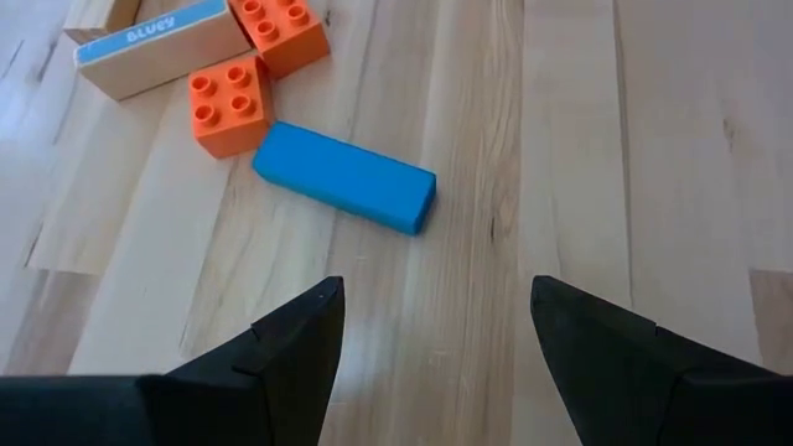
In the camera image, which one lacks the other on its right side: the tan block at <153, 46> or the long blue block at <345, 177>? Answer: the long blue block
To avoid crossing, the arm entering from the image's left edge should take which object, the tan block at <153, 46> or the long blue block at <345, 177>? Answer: the tan block
